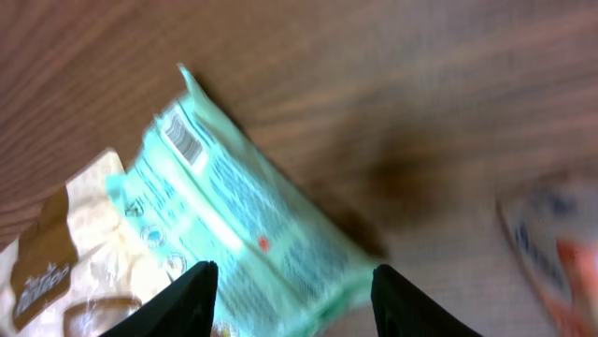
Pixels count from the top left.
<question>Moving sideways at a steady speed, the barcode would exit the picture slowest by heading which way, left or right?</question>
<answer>right</answer>
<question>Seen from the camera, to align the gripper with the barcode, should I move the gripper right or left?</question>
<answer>left</answer>
